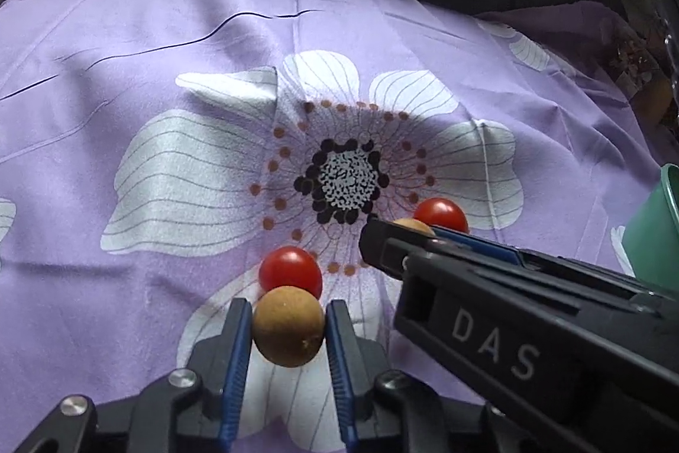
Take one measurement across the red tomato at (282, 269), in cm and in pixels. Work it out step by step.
True size ≈ 2.4 cm
Edge pixels: (260, 267), (321, 274)
Size in the image = sqrt((321 - 260)^2 + (274 - 267)^2) = 61 px
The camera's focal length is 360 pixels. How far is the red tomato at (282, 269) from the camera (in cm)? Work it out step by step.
Depth = focal length * true size / size in the image = 360 * 2.4 / 61 = 14.2 cm
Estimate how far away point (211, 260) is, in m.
0.145
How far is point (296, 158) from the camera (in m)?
0.175
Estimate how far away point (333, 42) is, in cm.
26.7
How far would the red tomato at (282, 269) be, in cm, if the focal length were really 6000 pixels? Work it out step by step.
Depth = focal length * true size / size in the image = 6000 * 2.4 / 61 = 236.1 cm
